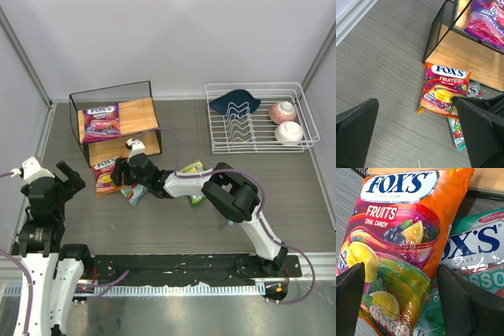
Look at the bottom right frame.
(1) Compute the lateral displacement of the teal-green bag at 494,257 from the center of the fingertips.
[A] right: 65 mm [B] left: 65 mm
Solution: [A] right: 65 mm
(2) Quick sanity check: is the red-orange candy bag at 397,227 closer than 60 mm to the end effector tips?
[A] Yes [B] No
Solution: [A] Yes
